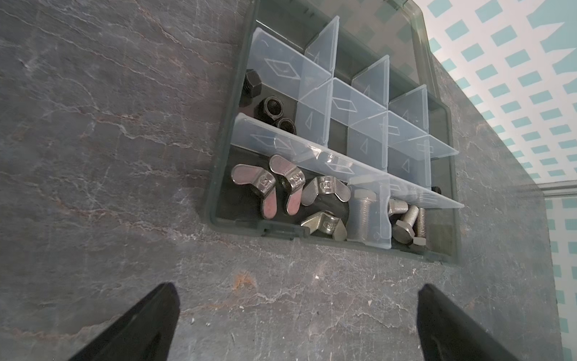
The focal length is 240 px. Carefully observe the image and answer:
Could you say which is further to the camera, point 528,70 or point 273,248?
point 528,70

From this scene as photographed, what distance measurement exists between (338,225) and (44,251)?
21.1cm

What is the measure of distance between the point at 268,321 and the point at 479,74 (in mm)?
594

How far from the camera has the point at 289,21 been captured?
0.754 feet

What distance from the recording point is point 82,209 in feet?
0.506

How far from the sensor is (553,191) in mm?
679

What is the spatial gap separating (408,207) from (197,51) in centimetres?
28.7

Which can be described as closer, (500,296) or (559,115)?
(500,296)

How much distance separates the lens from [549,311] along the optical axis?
1.807ft

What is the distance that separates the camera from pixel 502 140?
603 mm

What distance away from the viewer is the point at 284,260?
222mm

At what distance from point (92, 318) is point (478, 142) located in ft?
2.070

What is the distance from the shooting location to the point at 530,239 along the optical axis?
0.561 metres

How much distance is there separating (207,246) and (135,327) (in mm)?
107

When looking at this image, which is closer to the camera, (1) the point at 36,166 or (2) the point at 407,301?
(1) the point at 36,166

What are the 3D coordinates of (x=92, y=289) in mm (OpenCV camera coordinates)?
(-117, 60, 153)

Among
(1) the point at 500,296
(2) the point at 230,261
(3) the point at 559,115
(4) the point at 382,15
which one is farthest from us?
(3) the point at 559,115

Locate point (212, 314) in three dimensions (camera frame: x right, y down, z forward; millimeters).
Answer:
(-55, 90, 186)

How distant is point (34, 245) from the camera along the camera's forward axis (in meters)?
0.142

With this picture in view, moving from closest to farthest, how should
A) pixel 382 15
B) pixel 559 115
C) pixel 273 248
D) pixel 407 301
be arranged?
pixel 273 248
pixel 407 301
pixel 382 15
pixel 559 115

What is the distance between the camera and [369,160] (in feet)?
0.801

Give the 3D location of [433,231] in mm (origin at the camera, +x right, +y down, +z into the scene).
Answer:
(189, 60, 315)

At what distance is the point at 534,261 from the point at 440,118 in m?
0.484
